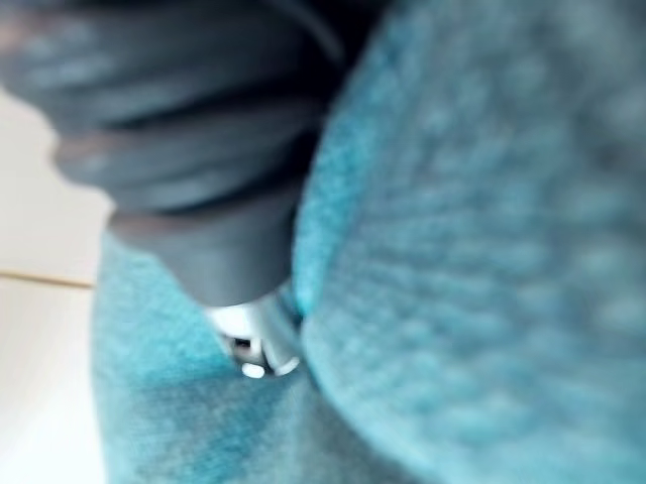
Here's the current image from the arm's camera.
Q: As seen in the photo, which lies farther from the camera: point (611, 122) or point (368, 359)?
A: Point (368, 359)
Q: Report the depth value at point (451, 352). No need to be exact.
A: Roughly 7 cm
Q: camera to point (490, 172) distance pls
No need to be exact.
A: Roughly 6 cm
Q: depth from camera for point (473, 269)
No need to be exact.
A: Roughly 7 cm
